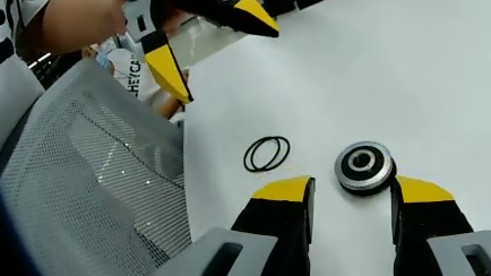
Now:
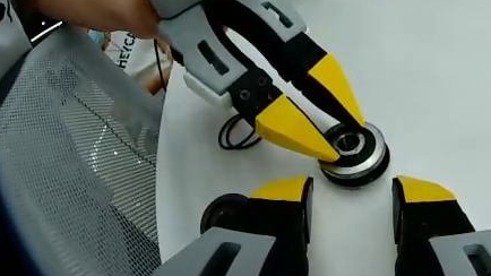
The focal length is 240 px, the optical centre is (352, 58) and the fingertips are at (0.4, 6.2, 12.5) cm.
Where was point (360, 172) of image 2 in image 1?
[370, 184]
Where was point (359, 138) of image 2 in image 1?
[370, 156]
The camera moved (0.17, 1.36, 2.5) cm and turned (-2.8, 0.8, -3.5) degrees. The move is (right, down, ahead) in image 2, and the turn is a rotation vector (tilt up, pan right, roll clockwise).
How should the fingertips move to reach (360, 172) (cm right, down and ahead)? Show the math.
Same point in image 1: (370, 184)
Lens distortion: too large to triangulate
Depth ≈ 11.9 cm
Right of the camera ≈ 0.5 cm
Down from the camera ≈ 6.1 cm
From the fingertips = (right, down, depth) - fingertips = (0.5, 6.1, 11.9) - (0.4, 6.2, 12.5) = (0.1, -0.1, -0.6) cm
If I closed now, would that point be between the fingertips? yes
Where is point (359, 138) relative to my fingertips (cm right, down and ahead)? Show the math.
Same point in image 1: (370, 156)
Lens distortion: small
Corrected for the turn = (370, 156) rotated by (2.8, -0.8, 3.5) degrees = (361, 143)
Disparity in y = 143 - 138 = 5 px, too small to triangulate
Depth ≈ 13.4 cm
Right of the camera = (x - centre x) · depth / focal length = (359 - 352) · 13.4 / 240 = 0.4 cm
Down from the camera = (y - centre y) · depth / focal length = (138 - 58) · 13.4 / 240 = 4.5 cm
From the fingertips = (right, down, depth) - fingertips = (0.4, 4.5, 13.4) - (0.4, 6.2, 12.5) = (0.0, -1.7, 0.9) cm
If I closed now, would that point be between the fingertips? maybe
